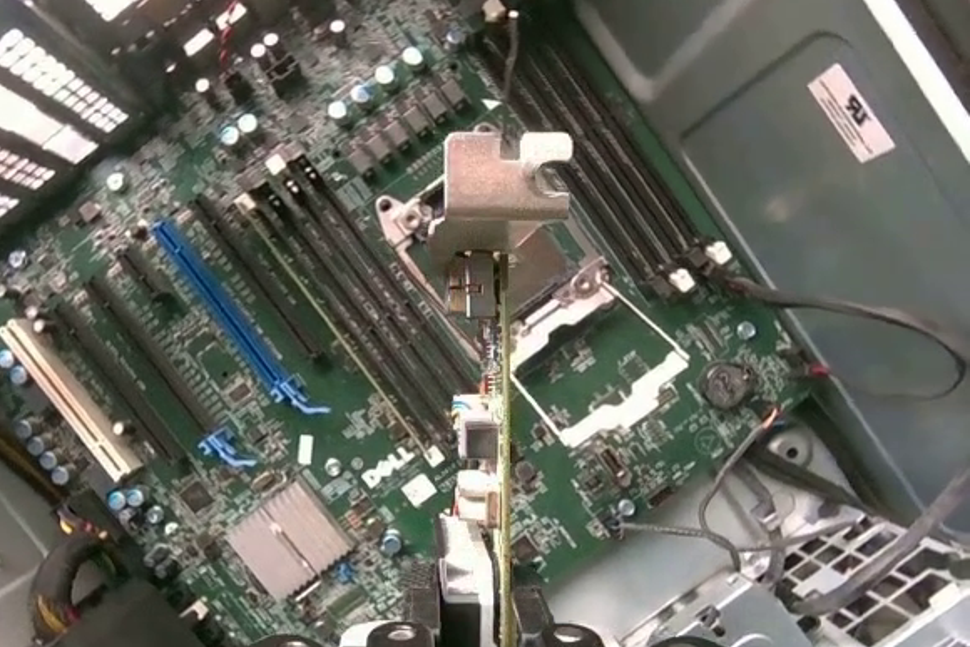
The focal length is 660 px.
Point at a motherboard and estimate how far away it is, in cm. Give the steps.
Position in the image: (224, 343)
Endpoints: (196, 83), (542, 580)
Span in pixels = √((542 − 196)² + (580 − 83)²) = 606 px
Actual span ≈ 27.6 cm
Distance from the camera = focal length × actual span ÷ span in pixels = 660 × 27.6 ÷ 606 = 30.1 cm
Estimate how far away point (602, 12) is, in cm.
28.7
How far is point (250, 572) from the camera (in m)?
0.314
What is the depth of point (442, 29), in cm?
29.6
